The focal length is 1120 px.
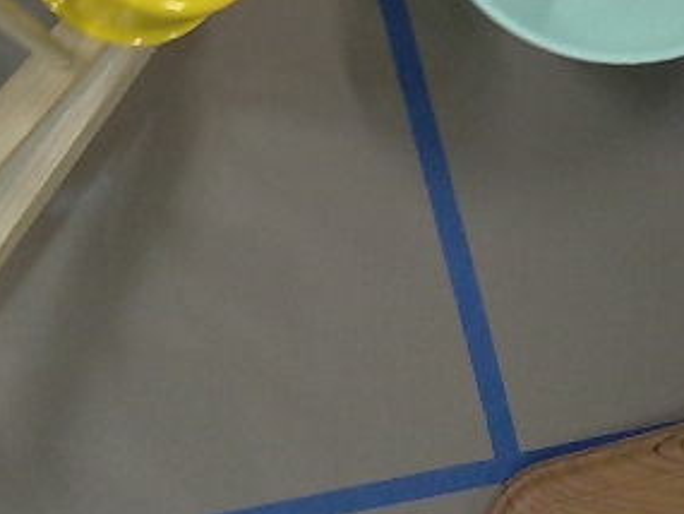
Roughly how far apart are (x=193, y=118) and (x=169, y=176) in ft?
0.083

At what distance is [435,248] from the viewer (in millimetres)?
434

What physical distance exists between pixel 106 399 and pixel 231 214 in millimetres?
91

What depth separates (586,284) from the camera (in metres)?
0.425

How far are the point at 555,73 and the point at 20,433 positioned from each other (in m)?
0.259

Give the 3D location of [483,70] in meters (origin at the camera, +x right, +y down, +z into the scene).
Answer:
(0.055, -0.072, 0.431)

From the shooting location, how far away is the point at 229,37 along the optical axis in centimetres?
44.6

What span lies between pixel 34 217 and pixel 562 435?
227mm

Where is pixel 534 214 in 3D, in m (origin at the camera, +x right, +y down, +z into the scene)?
(0.074, -0.016, 0.428)

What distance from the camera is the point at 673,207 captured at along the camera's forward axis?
420mm

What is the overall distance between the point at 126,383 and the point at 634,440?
7.90 inches

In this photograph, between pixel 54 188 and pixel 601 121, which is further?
pixel 54 188

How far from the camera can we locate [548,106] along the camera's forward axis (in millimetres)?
427

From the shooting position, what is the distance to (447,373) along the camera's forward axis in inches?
17.08

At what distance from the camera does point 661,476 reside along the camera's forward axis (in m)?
0.411

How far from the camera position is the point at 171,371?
451 mm

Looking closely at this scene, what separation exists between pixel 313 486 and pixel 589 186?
15.9 centimetres

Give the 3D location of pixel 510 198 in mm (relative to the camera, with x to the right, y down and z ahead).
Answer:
(65, -23, 430)

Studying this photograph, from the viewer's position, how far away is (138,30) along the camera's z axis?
38.7 cm
